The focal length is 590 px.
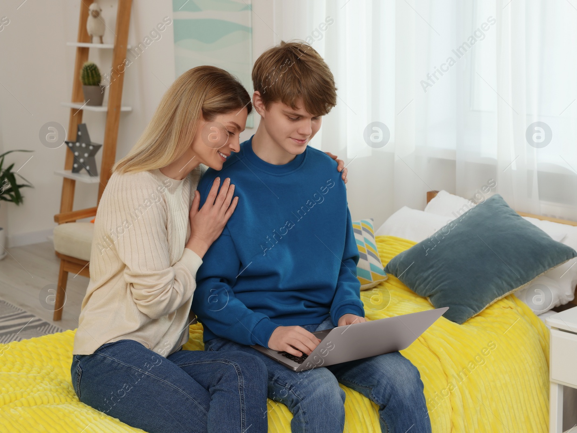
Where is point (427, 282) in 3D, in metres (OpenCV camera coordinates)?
(0.41, 0.20, 1.76)

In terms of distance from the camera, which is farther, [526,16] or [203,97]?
[526,16]

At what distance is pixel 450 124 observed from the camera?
7.21 feet

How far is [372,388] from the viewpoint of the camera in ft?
4.11

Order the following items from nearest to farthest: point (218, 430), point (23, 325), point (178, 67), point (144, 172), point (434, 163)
point (218, 430) → point (144, 172) → point (434, 163) → point (23, 325) → point (178, 67)

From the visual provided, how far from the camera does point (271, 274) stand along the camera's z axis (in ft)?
4.66

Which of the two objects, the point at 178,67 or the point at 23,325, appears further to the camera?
the point at 178,67

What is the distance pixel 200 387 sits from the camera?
1166 mm

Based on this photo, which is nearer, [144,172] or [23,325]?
[144,172]

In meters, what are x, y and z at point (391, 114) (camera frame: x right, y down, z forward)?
(0.41, -0.41, 2.38)

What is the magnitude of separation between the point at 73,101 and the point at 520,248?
3.10 metres

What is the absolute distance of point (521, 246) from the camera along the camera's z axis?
1682mm

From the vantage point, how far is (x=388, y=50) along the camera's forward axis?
234 cm

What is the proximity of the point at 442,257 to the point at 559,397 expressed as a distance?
0.49m

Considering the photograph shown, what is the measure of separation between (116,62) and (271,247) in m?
2.59

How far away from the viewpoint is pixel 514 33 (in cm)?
190

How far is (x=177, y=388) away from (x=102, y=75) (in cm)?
332

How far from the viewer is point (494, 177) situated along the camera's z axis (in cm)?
207

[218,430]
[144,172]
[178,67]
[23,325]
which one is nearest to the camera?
[218,430]

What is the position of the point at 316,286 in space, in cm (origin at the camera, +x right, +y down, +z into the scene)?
(7, 17, 145)

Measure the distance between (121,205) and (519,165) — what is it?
1317mm

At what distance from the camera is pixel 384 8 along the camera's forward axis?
2310mm

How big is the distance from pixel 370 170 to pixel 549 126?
785 millimetres
